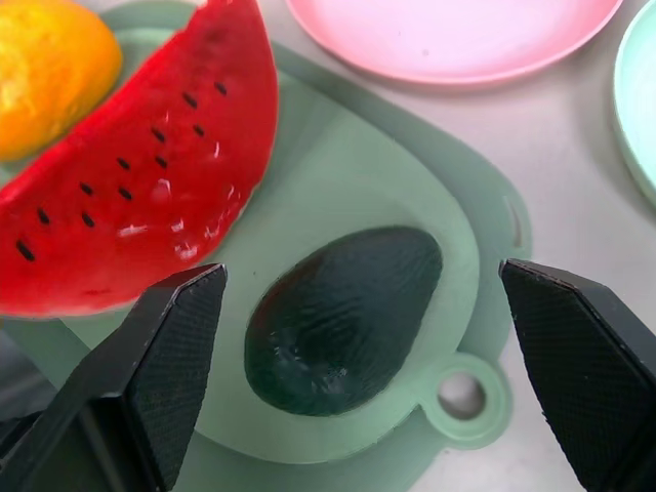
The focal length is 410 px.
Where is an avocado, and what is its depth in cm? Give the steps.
Position in the image: (343, 318)
Edge pixels: (271, 286), (411, 345)
Apparent size = sqrt((411 - 271)^2 + (345 - 286)^2) = 152 px
Real size ≈ 5.6 cm
Depth = focal length * real size / apparent size = 410 * 5.6 / 152 = 15.1 cm
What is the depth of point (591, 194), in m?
0.198
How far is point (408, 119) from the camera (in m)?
0.222
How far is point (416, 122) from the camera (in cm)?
22.1
